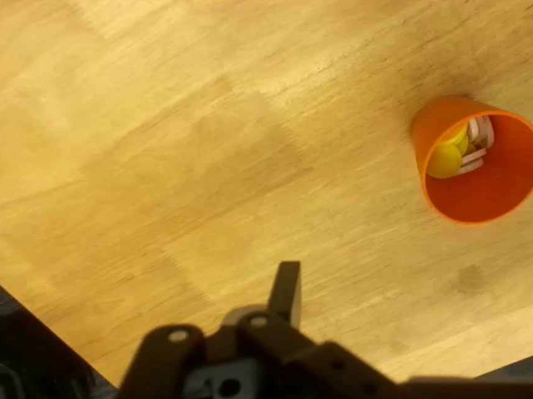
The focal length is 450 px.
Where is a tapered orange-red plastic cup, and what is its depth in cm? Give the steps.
Position in the image: (477, 196)
Opposite edges: (452, 220), (490, 106)
Size in pixels = √((490 − 452)² + (220 − 106)²) = 120 px
Actual size ≈ 7.8 cm
Distance from the camera = focal length × actual size / size in pixels = 450 × 7.8 / 120 = 29.2 cm
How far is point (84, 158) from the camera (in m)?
0.353
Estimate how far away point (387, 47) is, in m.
0.326
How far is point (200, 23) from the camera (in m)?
0.311
